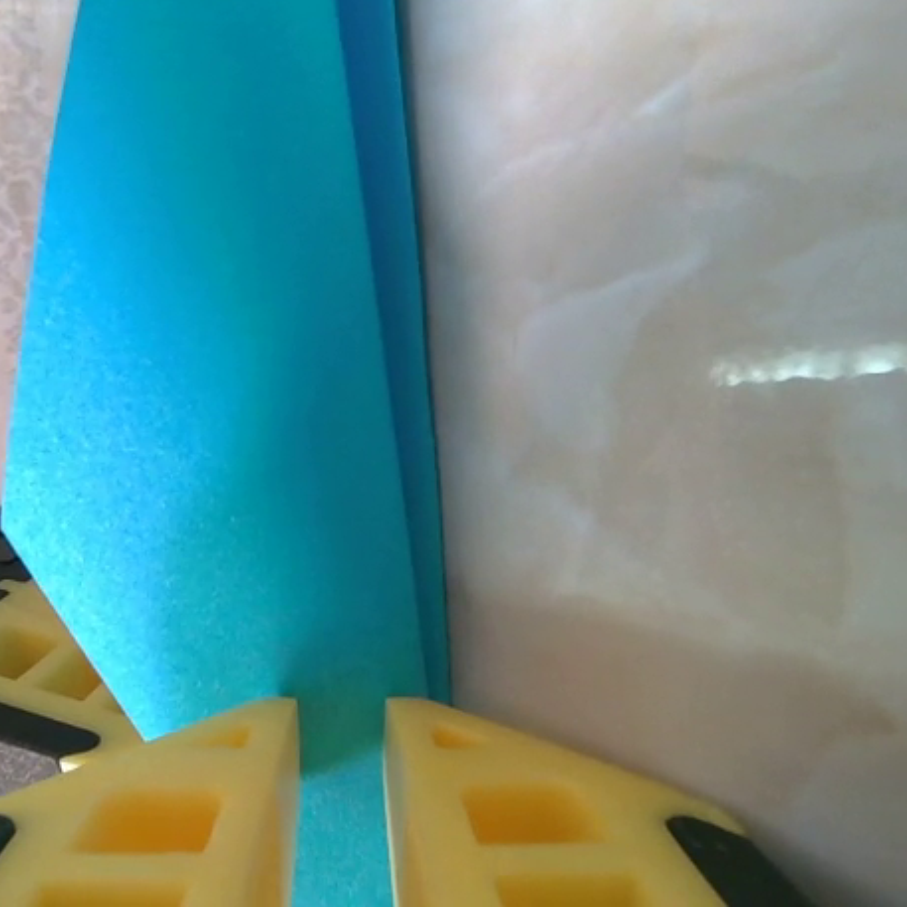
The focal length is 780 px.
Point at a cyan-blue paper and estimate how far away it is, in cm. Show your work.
Pixel: (223, 511)
Opposite edges: (11, 443), (429, 418)
Size in pixels = √((429 - 11)² + (443 - 418)²) = 419 px
Actual size ≈ 5.3 cm
Depth = focal length × actual size / size in pixels = 780 × 5.3 / 419 = 9.9 cm
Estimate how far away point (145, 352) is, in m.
0.090
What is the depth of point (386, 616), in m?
0.091
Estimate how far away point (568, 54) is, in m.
0.068
